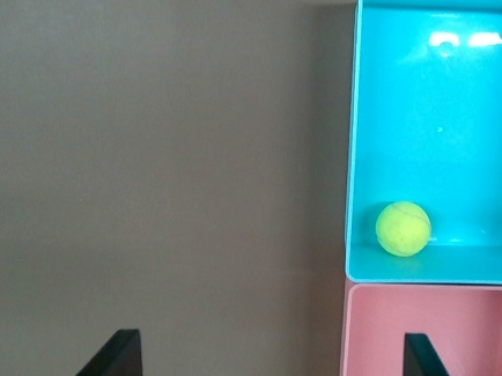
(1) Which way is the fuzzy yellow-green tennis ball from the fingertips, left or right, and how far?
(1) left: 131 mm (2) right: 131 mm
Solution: 2
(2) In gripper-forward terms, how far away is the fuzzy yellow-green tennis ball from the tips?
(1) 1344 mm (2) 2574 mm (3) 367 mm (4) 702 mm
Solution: 3
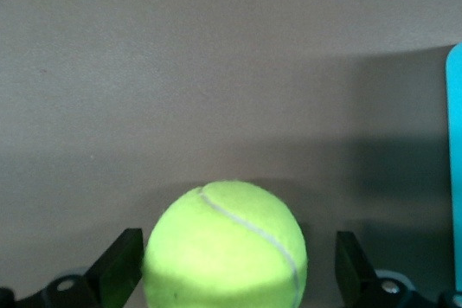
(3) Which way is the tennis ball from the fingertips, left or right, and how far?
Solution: left: 4 mm
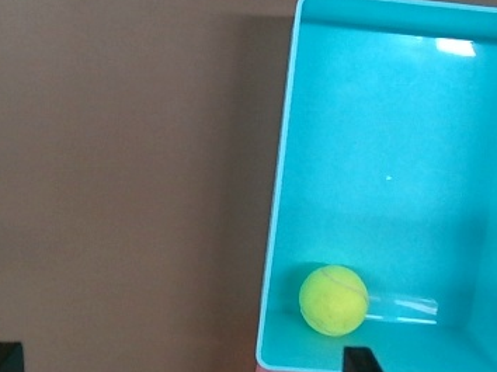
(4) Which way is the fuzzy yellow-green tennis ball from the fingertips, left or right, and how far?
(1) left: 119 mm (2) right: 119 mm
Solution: 2
